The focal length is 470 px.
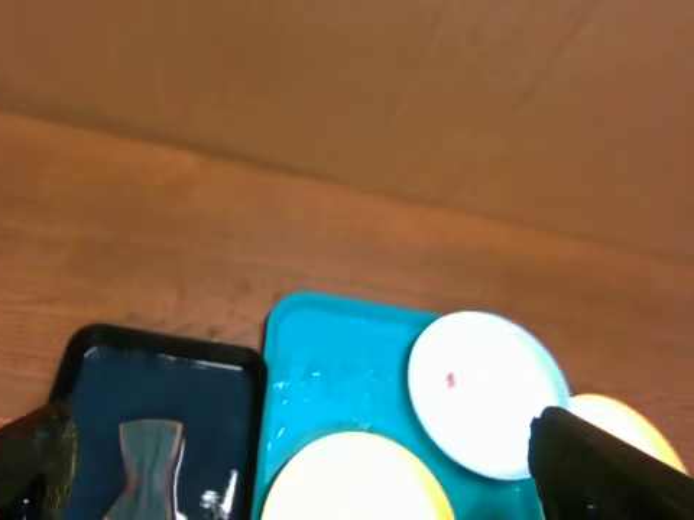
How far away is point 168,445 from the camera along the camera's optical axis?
0.401 metres

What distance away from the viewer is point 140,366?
442 mm

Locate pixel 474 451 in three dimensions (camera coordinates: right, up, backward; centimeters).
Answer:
(13.5, -20.4, -51.0)

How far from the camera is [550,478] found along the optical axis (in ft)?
0.304

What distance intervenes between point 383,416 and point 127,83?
1.596 ft

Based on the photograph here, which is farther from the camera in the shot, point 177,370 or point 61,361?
point 177,370

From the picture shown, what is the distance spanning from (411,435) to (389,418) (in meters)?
0.028

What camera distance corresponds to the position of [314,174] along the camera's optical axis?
66.6 cm

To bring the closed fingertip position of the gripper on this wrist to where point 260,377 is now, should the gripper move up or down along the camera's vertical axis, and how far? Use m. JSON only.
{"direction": "down", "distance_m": 0.082}

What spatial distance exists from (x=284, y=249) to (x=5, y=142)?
14.30 inches

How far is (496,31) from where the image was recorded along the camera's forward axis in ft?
1.646

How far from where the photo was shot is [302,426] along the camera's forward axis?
0.470 meters

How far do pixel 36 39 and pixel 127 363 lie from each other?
37.9 centimetres

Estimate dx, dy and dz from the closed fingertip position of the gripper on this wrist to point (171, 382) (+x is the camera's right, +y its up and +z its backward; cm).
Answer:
(-16.2, -8.5, -34.9)

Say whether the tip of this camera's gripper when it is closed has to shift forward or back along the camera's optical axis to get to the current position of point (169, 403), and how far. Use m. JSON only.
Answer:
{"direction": "forward", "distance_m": 0.339}

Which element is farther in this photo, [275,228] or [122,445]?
[275,228]

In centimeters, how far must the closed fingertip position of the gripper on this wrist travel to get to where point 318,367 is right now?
42.4

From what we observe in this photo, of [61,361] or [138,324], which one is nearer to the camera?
[61,361]

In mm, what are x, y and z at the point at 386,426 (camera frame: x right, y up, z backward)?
(41, -176, -499)

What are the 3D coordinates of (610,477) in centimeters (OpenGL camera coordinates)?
(4.1, -3.4, -7.6)

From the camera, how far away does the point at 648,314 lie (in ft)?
2.416

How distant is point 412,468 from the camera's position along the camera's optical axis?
0.481 m

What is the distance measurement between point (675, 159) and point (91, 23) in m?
0.742

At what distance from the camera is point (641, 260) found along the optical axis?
2.638ft

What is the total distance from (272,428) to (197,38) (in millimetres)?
421

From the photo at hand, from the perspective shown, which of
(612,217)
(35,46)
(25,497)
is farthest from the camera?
(612,217)

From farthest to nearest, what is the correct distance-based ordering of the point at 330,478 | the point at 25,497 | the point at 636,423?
the point at 636,423, the point at 330,478, the point at 25,497
